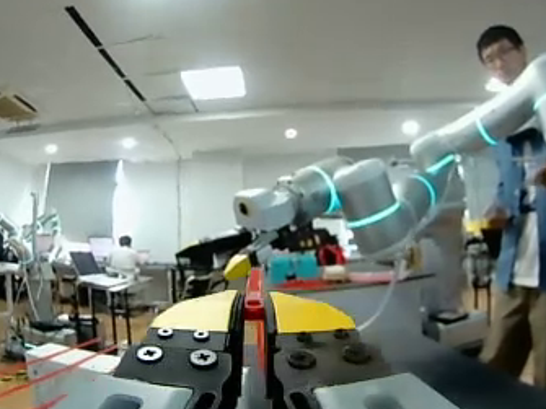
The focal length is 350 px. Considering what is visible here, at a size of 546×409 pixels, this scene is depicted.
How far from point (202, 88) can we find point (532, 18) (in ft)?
11.128

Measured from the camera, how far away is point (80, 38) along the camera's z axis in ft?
7.351

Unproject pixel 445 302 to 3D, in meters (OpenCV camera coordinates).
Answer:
(1.308, 0.793, 2.344)

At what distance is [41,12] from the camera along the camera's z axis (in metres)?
1.815

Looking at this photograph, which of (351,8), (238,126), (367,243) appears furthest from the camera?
(238,126)

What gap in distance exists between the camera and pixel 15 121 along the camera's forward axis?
11.814ft

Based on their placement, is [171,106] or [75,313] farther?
[171,106]

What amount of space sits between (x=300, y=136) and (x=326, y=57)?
6.437 ft

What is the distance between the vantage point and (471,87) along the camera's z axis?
3649mm

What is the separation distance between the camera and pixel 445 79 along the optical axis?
3.428m

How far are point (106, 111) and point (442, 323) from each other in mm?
4094

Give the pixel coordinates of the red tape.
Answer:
[255,305]

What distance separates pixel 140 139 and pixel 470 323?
4.555 meters

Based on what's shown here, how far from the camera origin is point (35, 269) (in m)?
2.369

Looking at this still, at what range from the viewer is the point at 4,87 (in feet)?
8.949

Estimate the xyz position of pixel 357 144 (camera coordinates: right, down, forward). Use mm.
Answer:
(1355, -932, 5326)

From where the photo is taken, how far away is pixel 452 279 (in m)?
2.362

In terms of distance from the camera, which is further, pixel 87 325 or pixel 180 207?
pixel 180 207
